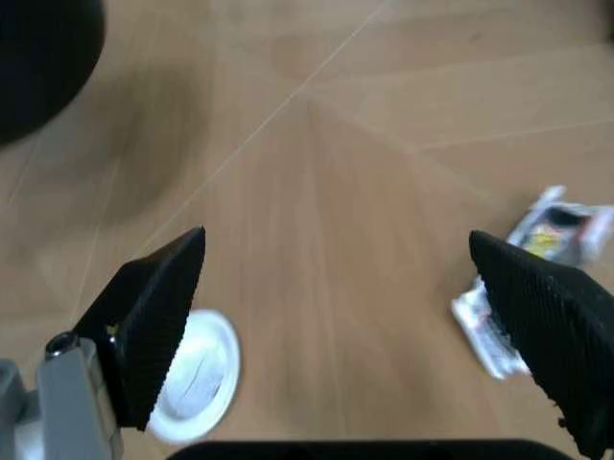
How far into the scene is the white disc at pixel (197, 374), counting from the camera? 29.5 centimeters
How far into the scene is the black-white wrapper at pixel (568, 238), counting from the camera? 30.9 centimeters
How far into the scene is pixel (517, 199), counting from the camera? 36.8 centimeters
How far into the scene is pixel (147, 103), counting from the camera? 50.5 centimeters
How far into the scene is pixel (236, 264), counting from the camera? 35.5 centimeters
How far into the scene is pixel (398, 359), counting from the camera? 29.5 centimeters
